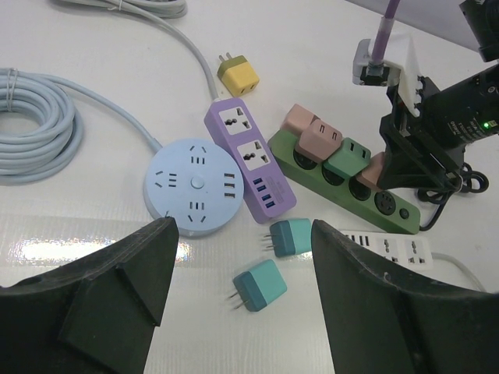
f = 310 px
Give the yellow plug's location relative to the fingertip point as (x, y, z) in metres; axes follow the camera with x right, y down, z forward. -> (-0.017, -0.173, 0.260)
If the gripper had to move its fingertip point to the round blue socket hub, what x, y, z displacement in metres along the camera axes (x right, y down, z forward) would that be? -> (-0.060, -0.023, 0.182)
